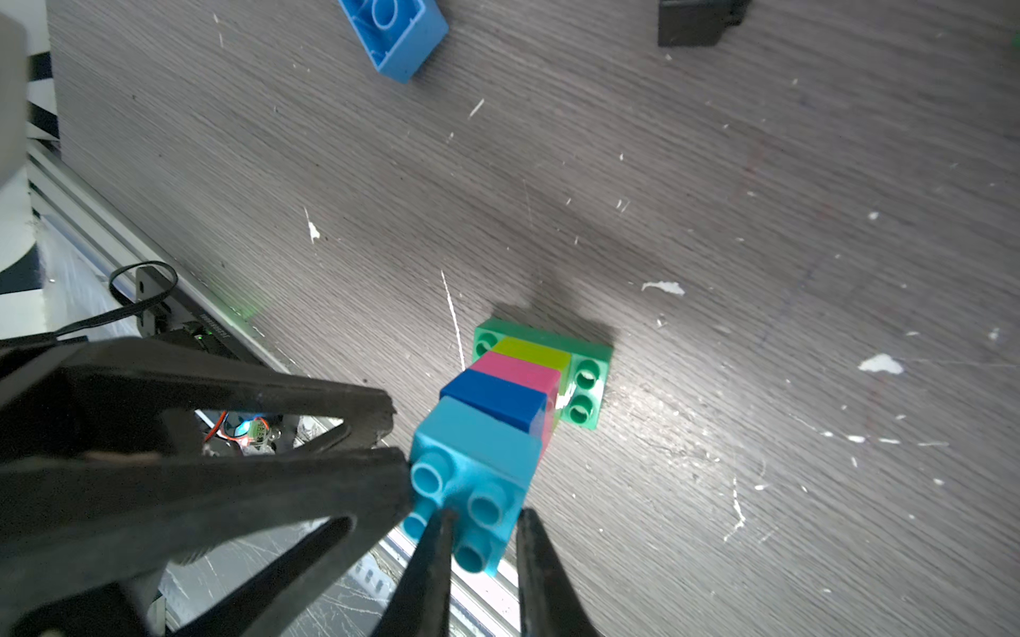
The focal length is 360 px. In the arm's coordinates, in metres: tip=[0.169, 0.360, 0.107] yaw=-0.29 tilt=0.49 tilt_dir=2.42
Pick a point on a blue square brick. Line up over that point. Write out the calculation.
Blue square brick: pixel (515, 403)
Spot straight below the gripper: (493, 524)
Offset right in the picture ~ -0.005 m (measured in the arm's xy plane; from this camera angle, the point appears right of the landing spot)
Offset up in the picture ~ 0.020 m
Picture right, in the arm's axes = (cos(yaw), sin(yaw)) = (cos(-0.29), sin(-0.29)) = (0.958, -0.286)
Picture up, in the arm's axes = (-sin(yaw), cos(yaw)) = (0.286, 0.958)
Move = offset right * picture right + offset up * picture up = -0.005 * (0.958, -0.286) + 0.020 * (0.286, 0.958) = (0.001, 0.021) m
Goal = tip + move = (0.169, 0.360) + (0.001, 0.021) = (0.170, 0.381) m
Distance to move = sqrt(0.001**2 + 0.021**2) = 0.021 m
Lined up before the move (within 0.02 m)? 0.021 >= 0.02, so no
